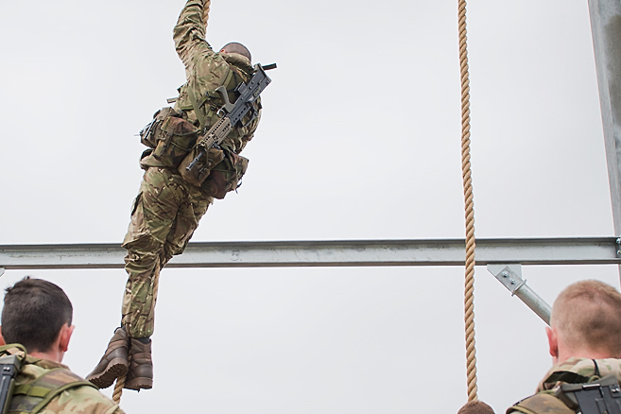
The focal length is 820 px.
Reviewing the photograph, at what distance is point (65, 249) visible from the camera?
19.2 feet

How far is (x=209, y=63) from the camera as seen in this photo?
405 centimetres

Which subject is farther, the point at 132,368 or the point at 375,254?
the point at 375,254

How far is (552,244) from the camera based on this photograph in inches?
220

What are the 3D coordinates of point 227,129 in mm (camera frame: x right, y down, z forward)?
(-412, -385, 4039)

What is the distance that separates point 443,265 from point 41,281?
3833 millimetres

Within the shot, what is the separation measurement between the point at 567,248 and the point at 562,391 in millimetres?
3670

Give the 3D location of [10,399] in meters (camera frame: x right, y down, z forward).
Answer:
(-0.76, 0.48, 2.01)

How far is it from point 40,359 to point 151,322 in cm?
181

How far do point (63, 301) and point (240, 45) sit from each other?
240 cm

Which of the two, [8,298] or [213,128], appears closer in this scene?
[8,298]

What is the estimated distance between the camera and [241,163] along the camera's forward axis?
13.7 feet

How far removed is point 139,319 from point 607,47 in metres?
3.45

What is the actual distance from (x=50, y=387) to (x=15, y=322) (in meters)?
0.28

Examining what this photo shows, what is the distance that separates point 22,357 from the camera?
208cm

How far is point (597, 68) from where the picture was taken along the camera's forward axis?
5456 mm

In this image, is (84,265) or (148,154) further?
(84,265)

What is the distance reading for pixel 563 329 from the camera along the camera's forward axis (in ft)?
7.14

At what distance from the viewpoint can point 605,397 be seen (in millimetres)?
1975

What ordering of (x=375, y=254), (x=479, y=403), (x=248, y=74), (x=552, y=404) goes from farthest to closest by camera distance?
(x=375, y=254), (x=248, y=74), (x=479, y=403), (x=552, y=404)

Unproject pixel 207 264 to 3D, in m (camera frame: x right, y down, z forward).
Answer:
(-0.74, 0.41, 5.83)

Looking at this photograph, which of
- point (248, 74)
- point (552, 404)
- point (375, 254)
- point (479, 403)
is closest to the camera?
point (552, 404)

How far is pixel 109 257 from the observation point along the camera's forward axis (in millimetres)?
5816
